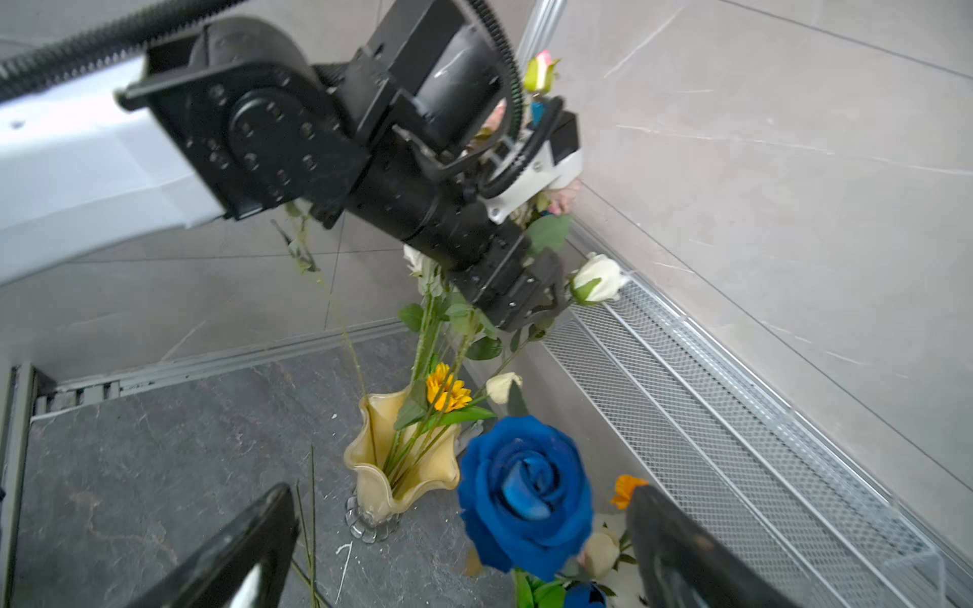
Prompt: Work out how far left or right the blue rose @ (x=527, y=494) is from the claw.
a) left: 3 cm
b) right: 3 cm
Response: b

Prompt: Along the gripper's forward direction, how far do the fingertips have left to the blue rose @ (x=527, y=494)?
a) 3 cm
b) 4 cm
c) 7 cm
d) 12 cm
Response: b

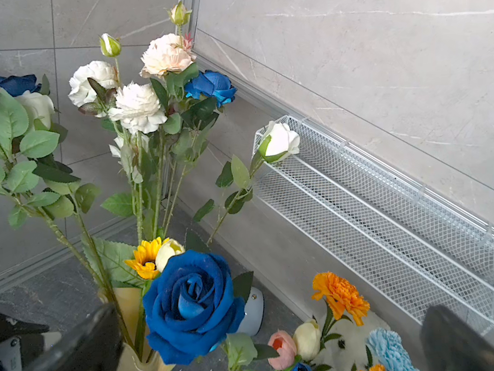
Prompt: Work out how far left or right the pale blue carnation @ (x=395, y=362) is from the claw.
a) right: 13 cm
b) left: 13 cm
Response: a

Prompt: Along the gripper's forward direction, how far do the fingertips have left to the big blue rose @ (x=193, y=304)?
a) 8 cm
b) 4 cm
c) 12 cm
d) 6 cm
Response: a

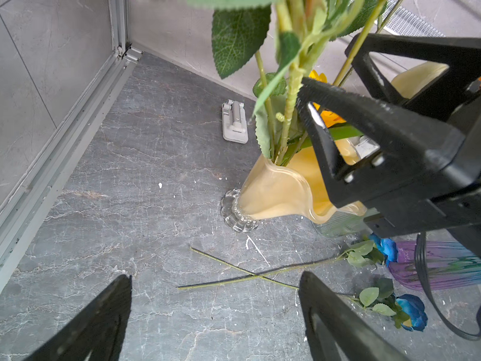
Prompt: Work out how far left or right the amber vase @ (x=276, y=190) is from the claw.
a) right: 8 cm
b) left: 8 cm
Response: a

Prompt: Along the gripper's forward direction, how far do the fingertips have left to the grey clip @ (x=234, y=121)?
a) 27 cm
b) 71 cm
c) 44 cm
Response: c

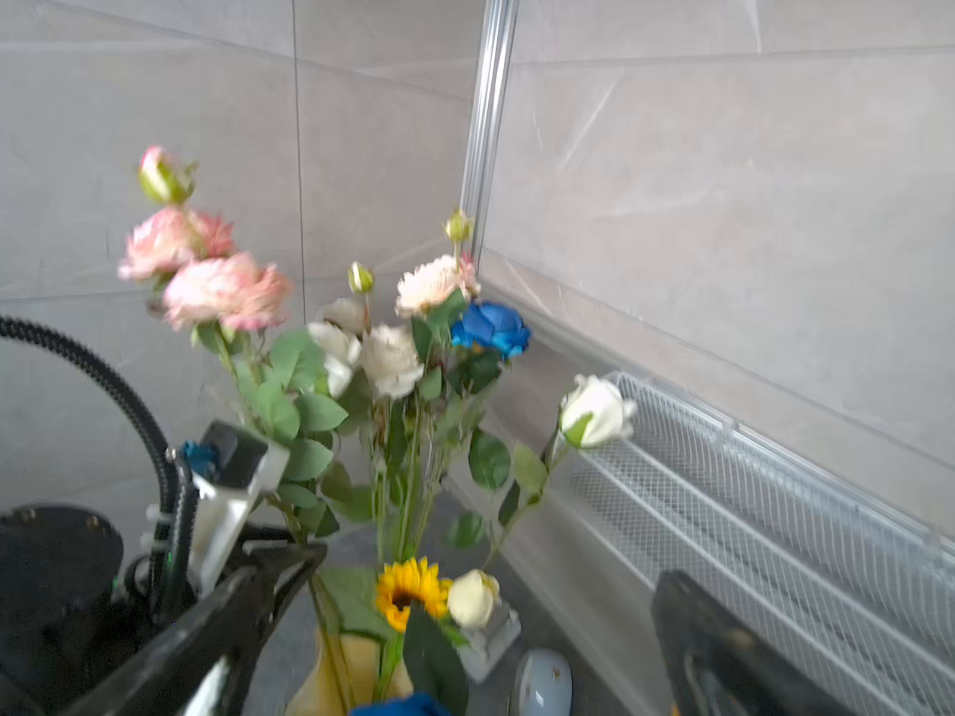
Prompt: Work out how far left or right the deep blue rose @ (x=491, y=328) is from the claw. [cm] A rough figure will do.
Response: right: 2 cm

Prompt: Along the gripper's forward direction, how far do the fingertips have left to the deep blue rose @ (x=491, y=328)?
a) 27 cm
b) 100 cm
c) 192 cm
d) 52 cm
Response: a

